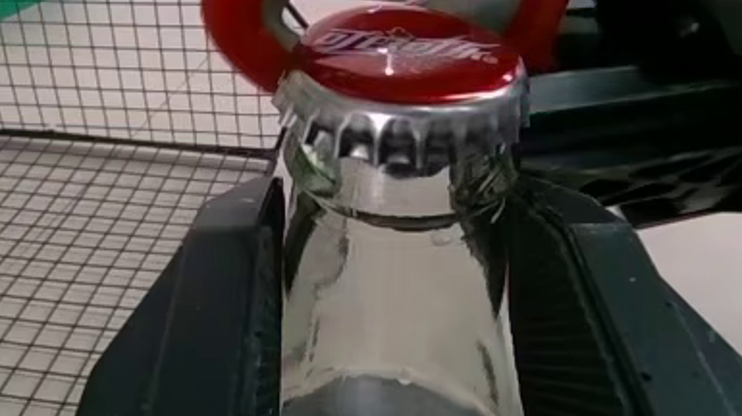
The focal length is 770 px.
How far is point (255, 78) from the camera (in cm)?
8.3
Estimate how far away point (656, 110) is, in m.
0.114
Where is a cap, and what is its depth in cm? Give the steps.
Position in the image: (394, 87)
Opposite edges: (278, 88), (525, 88)
Apparent size = 525 - 278 = 247 px
True size: about 2.5 cm
Depth = focal length * true size / apparent size = 770 * 2.5 / 247 = 7.8 cm
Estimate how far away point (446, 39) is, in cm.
8.1
